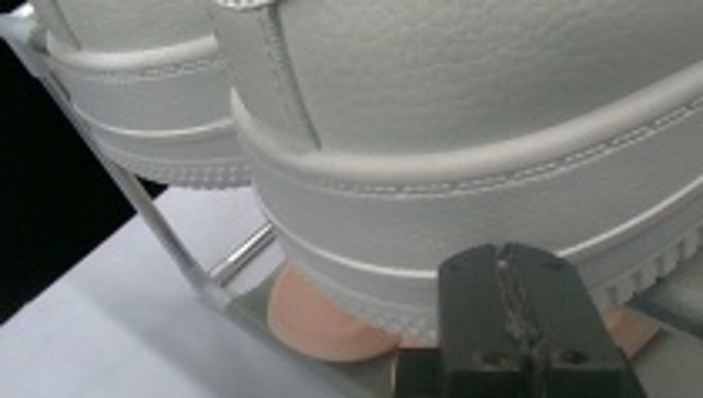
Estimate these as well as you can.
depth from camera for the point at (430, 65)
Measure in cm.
Roughly 10.7 centimetres from the viewpoint.

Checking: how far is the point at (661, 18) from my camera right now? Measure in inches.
Close to 4.1 inches.

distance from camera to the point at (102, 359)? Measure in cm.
The point at (102, 359) sits about 45.2 centimetres away.

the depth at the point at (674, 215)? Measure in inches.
I'd say 4.1 inches.

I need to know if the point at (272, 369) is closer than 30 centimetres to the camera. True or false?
False

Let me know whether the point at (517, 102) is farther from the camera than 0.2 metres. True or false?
False

